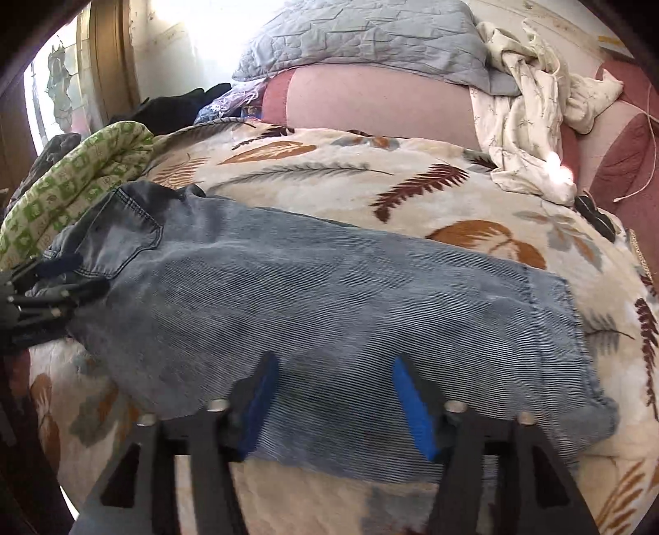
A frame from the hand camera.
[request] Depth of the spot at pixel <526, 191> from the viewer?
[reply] Its depth is about 30.8 cm.
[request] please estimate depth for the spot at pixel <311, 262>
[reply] It's 18.5 cm away.
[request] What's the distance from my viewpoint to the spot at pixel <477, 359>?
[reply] The spot at pixel <477, 359> sits about 13.2 cm away.
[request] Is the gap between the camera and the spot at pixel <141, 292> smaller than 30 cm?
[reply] yes
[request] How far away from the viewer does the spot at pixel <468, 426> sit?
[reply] The camera is 6.2 cm from the spot at pixel <468, 426>.
